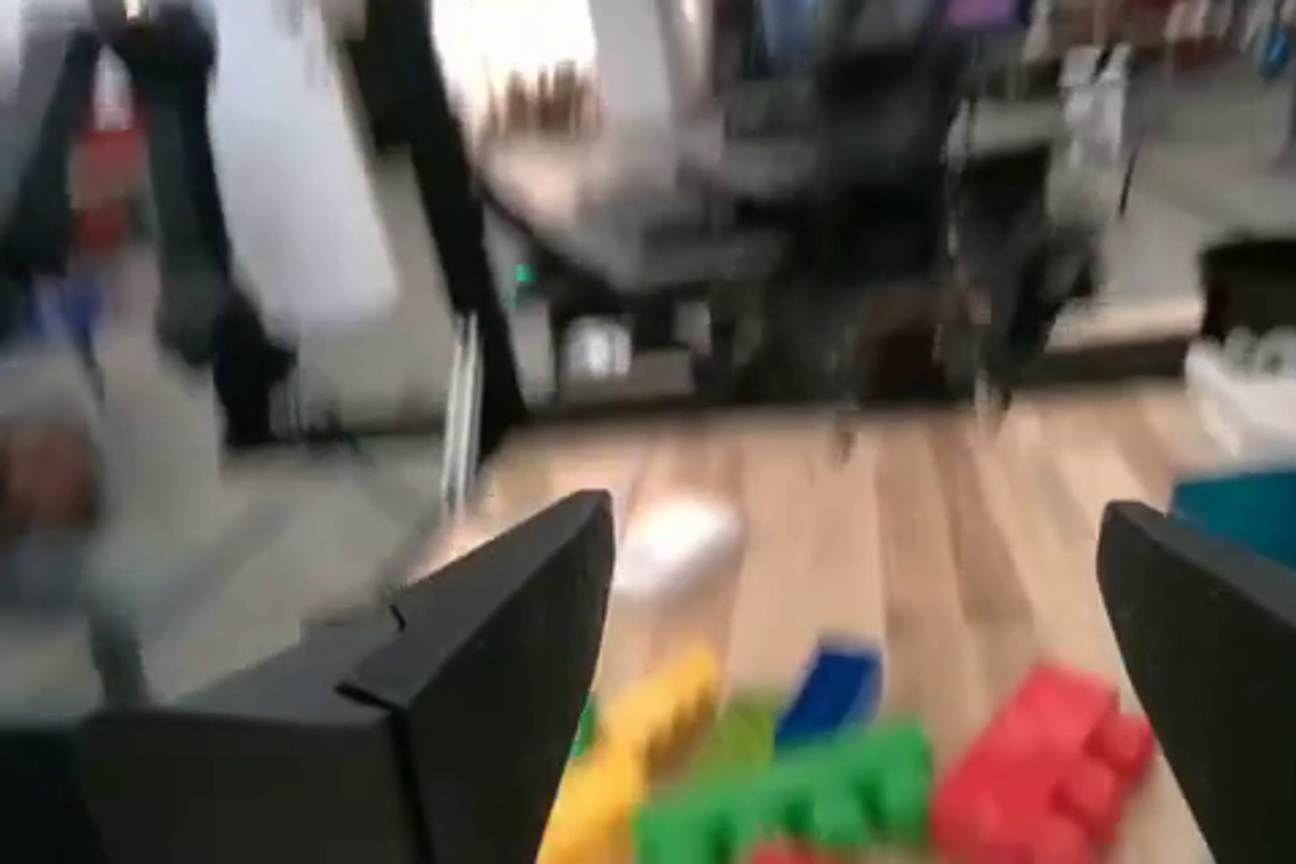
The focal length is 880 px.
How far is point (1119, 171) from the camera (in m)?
4.984
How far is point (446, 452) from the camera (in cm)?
70.9
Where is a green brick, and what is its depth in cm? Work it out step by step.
Pixel: (838, 797)
Opposite edges: (640, 810), (930, 780)
Apparent span = √((930 - 640)² + (810 - 780)²) = 292 px
Physical span ≈ 11.7 cm
Depth = focal length · physical span / apparent span = 880 · 11.7 / 292 = 35.3 cm
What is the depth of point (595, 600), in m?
0.099
